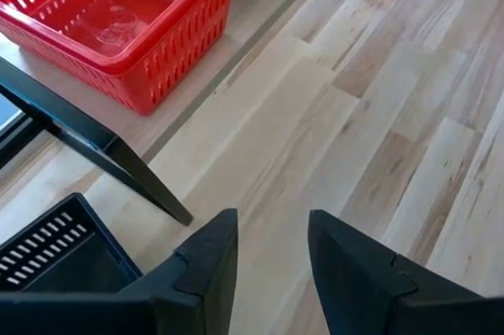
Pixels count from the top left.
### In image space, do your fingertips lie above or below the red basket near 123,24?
The fingertips appear below the red basket near 123,24 in the image.

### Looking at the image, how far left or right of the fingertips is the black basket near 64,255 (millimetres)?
Looks like 182 millimetres left.

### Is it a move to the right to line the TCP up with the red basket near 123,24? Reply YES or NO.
NO.

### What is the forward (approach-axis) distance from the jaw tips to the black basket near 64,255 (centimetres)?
I'd say 17.9 centimetres.

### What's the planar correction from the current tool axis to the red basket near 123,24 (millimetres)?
You'd move 101 millimetres left and 66 millimetres up.

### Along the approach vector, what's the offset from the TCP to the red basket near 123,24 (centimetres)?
Approximately 17.5 centimetres.

